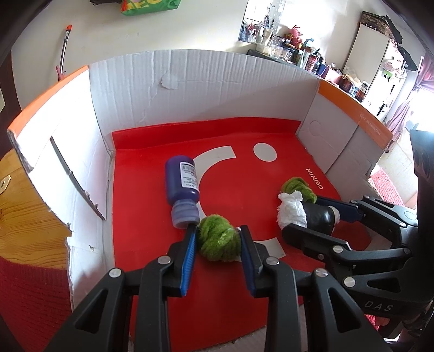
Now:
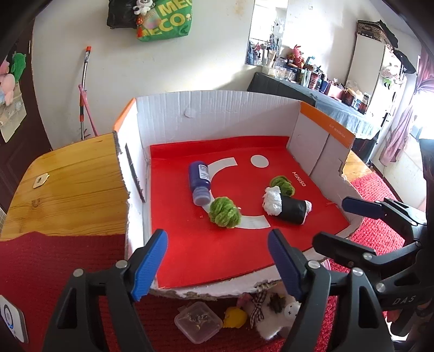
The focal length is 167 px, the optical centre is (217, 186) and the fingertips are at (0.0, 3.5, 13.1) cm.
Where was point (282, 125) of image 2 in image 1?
[294, 106]
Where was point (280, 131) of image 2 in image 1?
[291, 114]
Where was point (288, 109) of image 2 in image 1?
[304, 86]
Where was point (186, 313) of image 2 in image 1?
out of view
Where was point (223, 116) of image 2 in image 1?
[219, 88]
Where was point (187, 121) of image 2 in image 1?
[164, 94]
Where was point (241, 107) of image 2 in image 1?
[244, 77]
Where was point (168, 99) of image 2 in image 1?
[136, 62]
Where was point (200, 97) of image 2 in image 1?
[185, 58]
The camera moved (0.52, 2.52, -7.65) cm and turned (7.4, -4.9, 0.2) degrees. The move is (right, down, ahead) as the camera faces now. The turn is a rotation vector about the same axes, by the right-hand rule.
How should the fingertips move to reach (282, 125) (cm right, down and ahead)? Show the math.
Match in image 1: (294, 106)
Lens distortion: too large to triangulate
Depth by eye ≈ 27.2 cm
Right of the camera ≈ 11.8 cm
Down from the camera ≈ -11.2 cm
Offset = (right, down, depth) - fingertips = (11.8, -11.2, 27.2) - (0.0, 3.5, 13.1) = (11.8, -14.7, 14.1) cm
Between the fingers? no
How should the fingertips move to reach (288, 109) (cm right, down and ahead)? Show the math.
Match in image 1: (304, 86)
Lens distortion: too large to triangulate
Depth by eye ≈ 25.0 cm
Right of the camera ≈ 12.6 cm
Down from the camera ≈ -13.6 cm
Offset = (right, down, depth) - fingertips = (12.6, -13.6, 25.0) - (0.0, 3.5, 13.1) = (12.6, -17.1, 11.9) cm
Between the fingers? no
